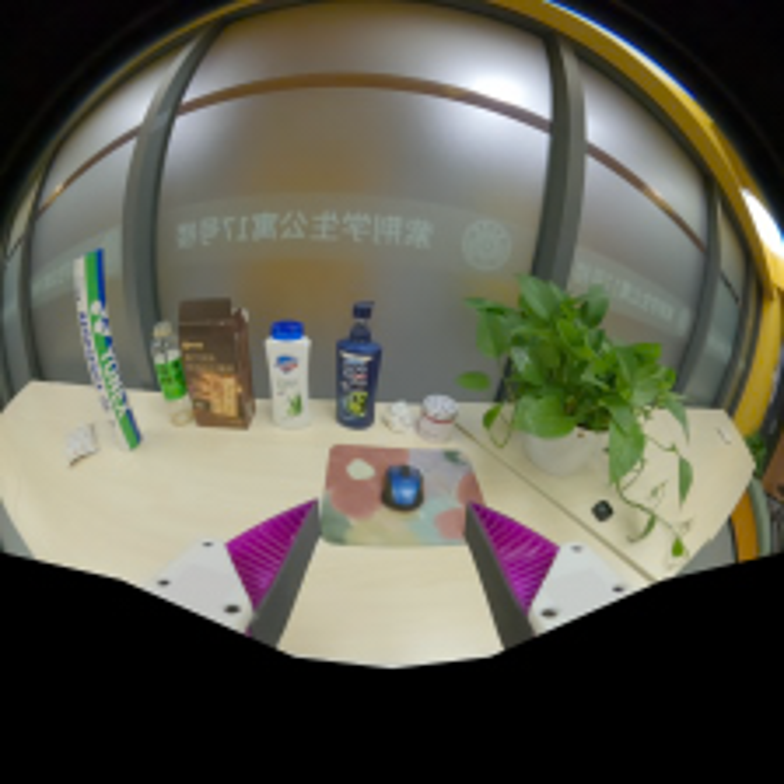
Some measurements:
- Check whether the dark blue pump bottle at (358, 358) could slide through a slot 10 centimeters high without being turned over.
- no
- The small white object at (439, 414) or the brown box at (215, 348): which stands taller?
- It's the brown box.
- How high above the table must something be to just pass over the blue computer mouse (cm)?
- Its top is 4.1 centimeters up.
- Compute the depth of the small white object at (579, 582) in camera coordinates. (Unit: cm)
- Roughly 6.9 centimeters from the viewpoint.
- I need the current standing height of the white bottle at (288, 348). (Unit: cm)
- It's 19.8 centimeters tall.
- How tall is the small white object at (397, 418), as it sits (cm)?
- It stands 3.6 centimeters high.
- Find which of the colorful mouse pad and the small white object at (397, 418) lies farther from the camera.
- The small white object is further.
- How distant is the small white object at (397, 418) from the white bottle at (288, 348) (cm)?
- Roughly 24.8 centimeters in a straight line.
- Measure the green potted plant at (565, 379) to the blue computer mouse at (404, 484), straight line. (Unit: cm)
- Just about 30.7 centimeters.
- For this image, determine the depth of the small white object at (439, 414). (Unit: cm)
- It's 55.7 centimeters away.
